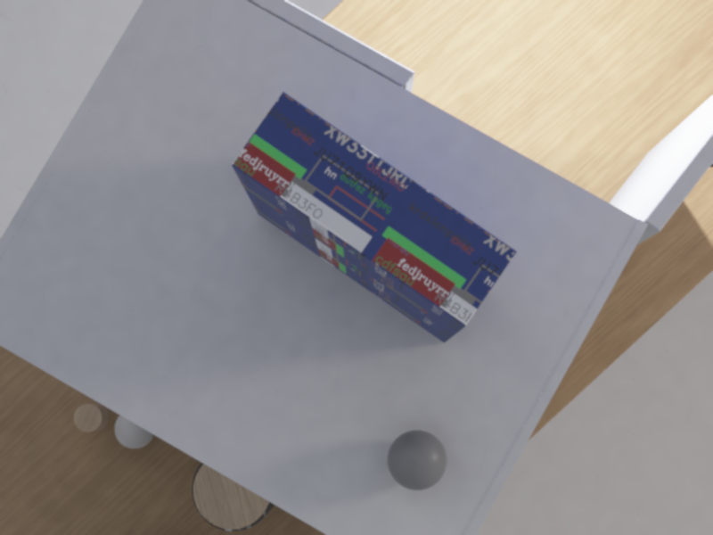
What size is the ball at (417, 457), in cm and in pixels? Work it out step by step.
True size ≈ 4.2 cm
Edge pixels: (417, 430), (417, 489)
Size in pixels = 489 − 430 = 59 px
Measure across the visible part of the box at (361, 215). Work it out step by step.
True size ≈ 16.7 cm
Edge pixels: (249, 138), (483, 299)
Size in pixels = √((483 − 249)² + (299 − 138)²) = 284 px
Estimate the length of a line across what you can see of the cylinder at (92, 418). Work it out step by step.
True size ≈ 3.8 cm
Edge pixels: (74, 418), (108, 418)
Size in pixels = 108 − 74 = 34 px
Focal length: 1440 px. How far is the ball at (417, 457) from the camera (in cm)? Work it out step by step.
Depth = focal length × true size ÷ size in pixels = 1440 × 4.2 ÷ 59 = 102.5 cm
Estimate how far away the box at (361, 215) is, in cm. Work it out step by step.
Depth = focal length × true size ÷ size in pixels = 1440 × 16.7 ÷ 284 = 84.7 cm
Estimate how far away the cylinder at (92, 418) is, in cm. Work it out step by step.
Depth = focal length × true size ÷ size in pixels = 1440 × 3.8 ÷ 34 = 160.9 cm
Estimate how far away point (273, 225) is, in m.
1.064
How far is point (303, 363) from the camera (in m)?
1.054
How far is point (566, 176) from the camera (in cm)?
167.2
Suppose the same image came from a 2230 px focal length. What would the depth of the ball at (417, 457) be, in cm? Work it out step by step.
Depth = focal length × true size ÷ size in pixels = 2230 × 4.2 ÷ 59 = 158.7 cm
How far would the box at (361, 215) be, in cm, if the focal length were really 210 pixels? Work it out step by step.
Depth = focal length × true size ÷ size in pixels = 210 × 16.7 ÷ 284 = 12.3 cm
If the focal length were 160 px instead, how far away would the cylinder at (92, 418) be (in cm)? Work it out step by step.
Depth = focal length × true size ÷ size in pixels = 160 × 3.8 ÷ 34 = 17.9 cm
